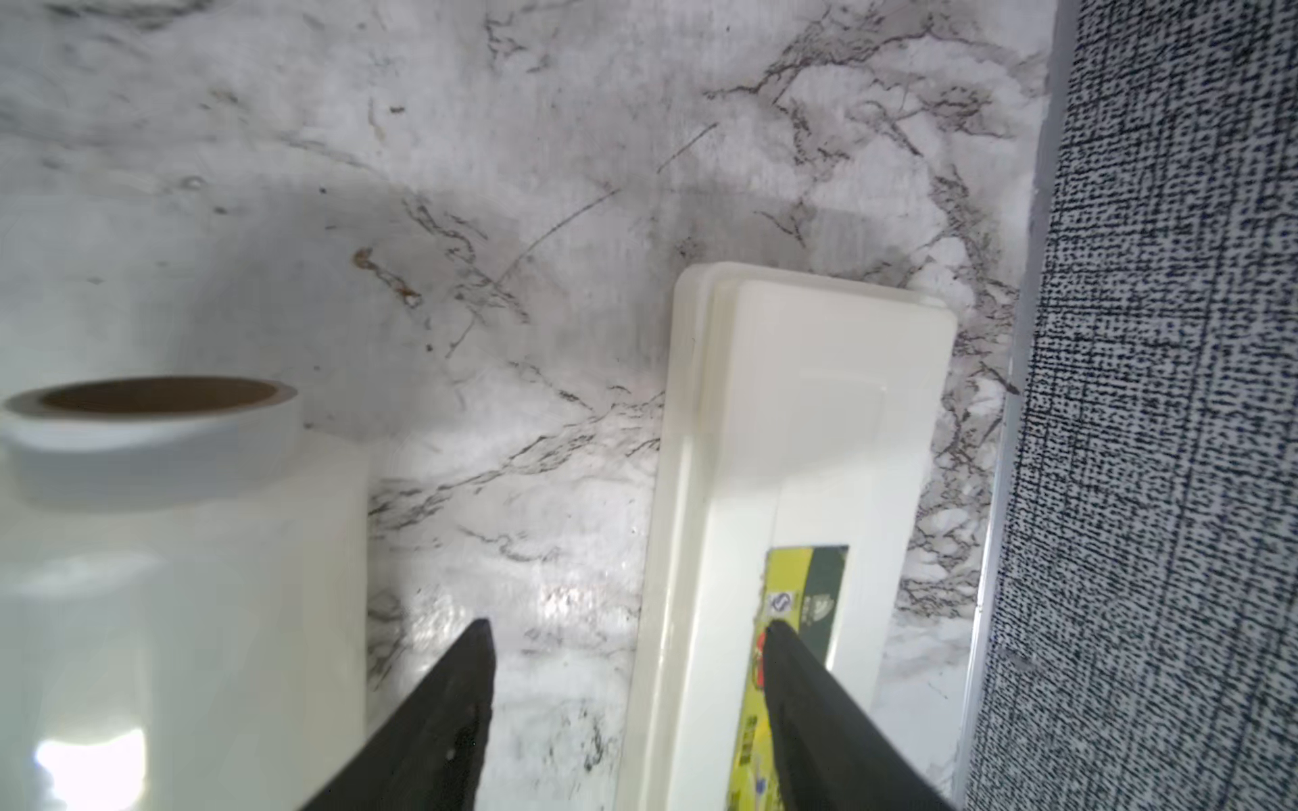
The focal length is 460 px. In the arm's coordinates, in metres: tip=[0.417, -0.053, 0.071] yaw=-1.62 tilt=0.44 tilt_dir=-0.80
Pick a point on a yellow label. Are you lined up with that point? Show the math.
Yellow label: at (804, 570)
Spot straight below the gripper: (582, 532)
Offset right in the image ≈ 0.062 m
Offset up in the image ≈ -0.005 m
Image right, in the arm's axes = (cos(yaw), sin(yaw)) = (cos(-1.62), sin(-1.62)) = (-0.049, -0.999)
Image up, in the arm's axes = (-sin(yaw), cos(yaw)) = (0.999, -0.049)
Move = offset right · image right + offset up · image up = 0.062 · (-0.049, -0.999) + (-0.005) · (0.999, -0.049) = (-0.008, -0.062) m
Goal = tip + move = (0.417, -0.053) + (-0.008, -0.062) = (0.409, -0.115) m
Distance to move = √((-0.008)² + (-0.062)²) = 0.063 m
Lined up (within 0.02 m)? 0.063 ≥ 0.02, so no
